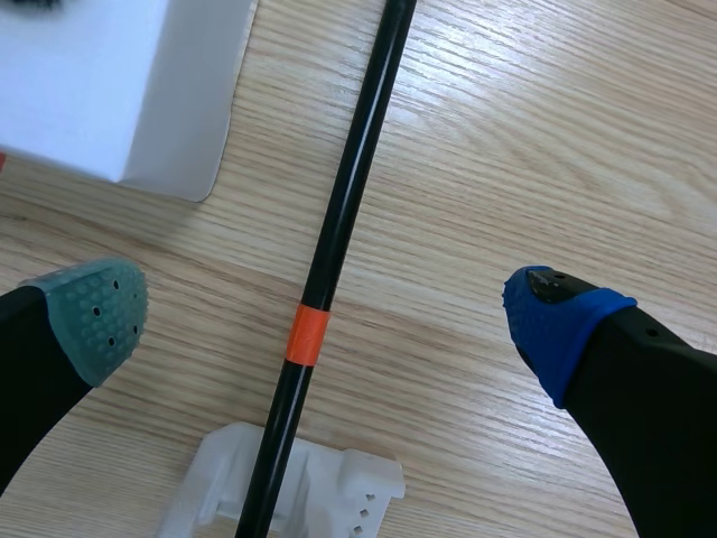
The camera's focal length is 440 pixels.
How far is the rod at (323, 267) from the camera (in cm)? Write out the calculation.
Actual size ≈ 1.1 cm
Edge pixels: (312, 265), (340, 272)
Size in pixels = √((340 - 312)² + (272 - 265)²) = 29 px
Distance from the camera = focal length × actual size / size in pixels = 440 × 1.1 / 29 = 16.7 cm
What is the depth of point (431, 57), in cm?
18.2
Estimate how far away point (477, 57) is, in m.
0.183
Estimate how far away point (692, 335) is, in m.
0.203
